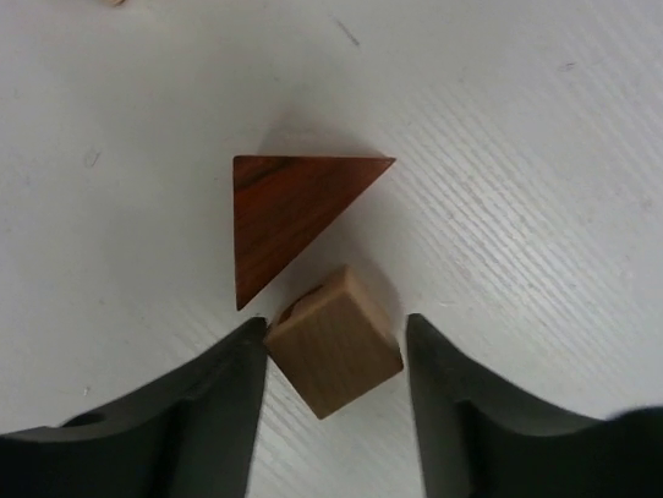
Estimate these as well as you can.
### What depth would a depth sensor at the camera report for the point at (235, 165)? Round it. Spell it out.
Twelve centimetres

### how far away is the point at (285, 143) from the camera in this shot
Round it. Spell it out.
Fifteen centimetres

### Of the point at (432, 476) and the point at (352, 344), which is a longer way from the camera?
The point at (352, 344)

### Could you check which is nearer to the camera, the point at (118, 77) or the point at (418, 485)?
The point at (118, 77)

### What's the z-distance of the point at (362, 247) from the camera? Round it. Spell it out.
Sixteen centimetres

